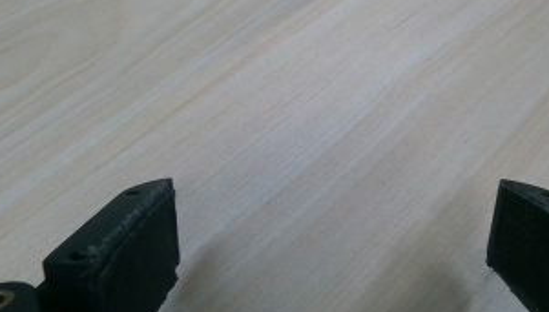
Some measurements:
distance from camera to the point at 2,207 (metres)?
0.125 m
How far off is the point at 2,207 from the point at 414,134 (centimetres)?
13.2 cm
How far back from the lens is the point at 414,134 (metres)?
0.130 m
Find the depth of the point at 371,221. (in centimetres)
11.7 cm
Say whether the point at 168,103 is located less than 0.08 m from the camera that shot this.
no
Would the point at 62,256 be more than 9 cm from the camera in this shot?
no
